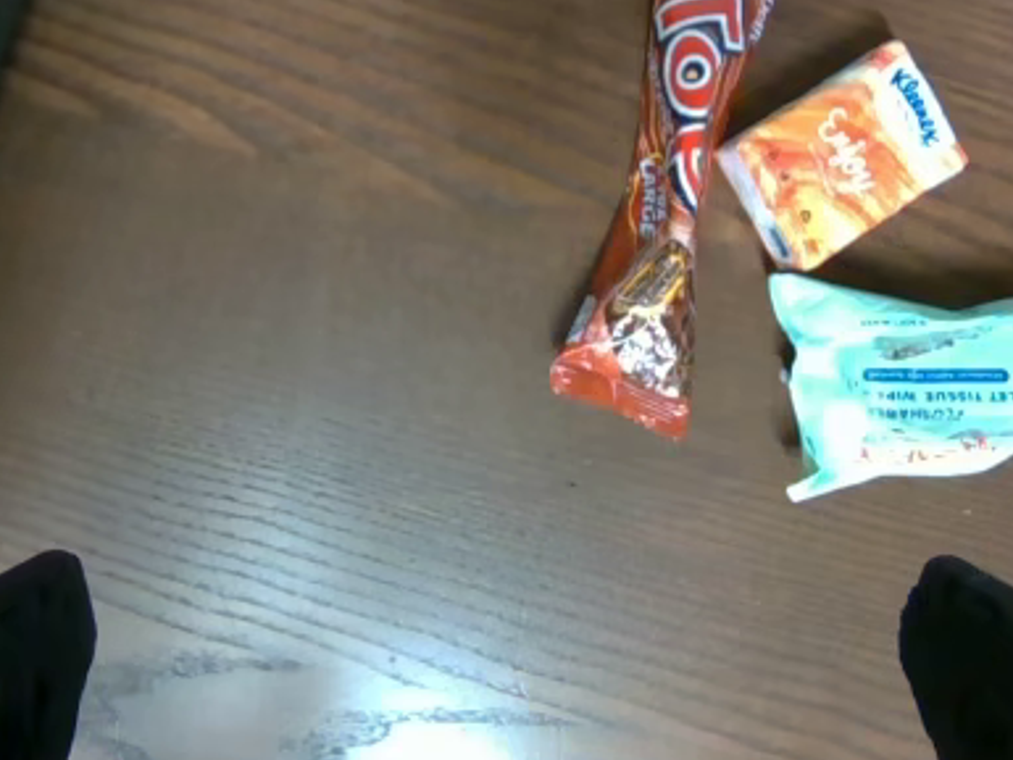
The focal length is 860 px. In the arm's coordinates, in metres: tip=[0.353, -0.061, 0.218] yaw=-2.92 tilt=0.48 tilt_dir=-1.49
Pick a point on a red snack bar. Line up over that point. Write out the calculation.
Red snack bar: pixel (624, 361)
Where the gripper would land: (448, 400)
Error right in the image: about 0.061 m
Error up in the image: about 0.016 m
Image right, in the arm's axes = (cos(yaw), sin(yaw)) = (cos(-2.92), sin(-2.92)) = (-0.976, -0.220)
Image up, in the arm's axes = (-sin(yaw), cos(yaw)) = (0.220, -0.976)
Move = error right * image right + error up * image up = 0.061 * (-0.976, -0.220) + 0.016 * (0.220, -0.976) = (-0.056, -0.029) m
Target = tip + move = (0.353, -0.061) + (-0.056, -0.029) = (0.297, -0.090) m
Length of the move = sqrt((-0.056)^2 + (-0.029)^2) = 0.063 m
Lined up already (within 0.02 m)? 0.063 >= 0.02, so no
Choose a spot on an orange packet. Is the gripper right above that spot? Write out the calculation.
Orange packet: pixel (830, 166)
Where the gripper would land: (448, 400)
Error right in the image: about 0.132 m
Error up in the image: about 0.084 m
Image right, in the arm's axes = (cos(yaw), sin(yaw)) = (cos(-2.92), sin(-2.92)) = (-0.976, -0.220)
Image up, in the arm's axes = (-sin(yaw), cos(yaw)) = (0.220, -0.976)
Move = error right * image right + error up * image up = 0.132 * (-0.976, -0.220) + 0.084 * (0.220, -0.976) = (-0.110, -0.111) m
Target = tip + move = (0.353, -0.061) + (-0.110, -0.111) = (0.243, -0.172) m
Length of the move = sqrt((-0.110)^2 + (-0.111)^2) = 0.156 m
Lined up (within 0.02 m)? 0.156 >= 0.02, so no
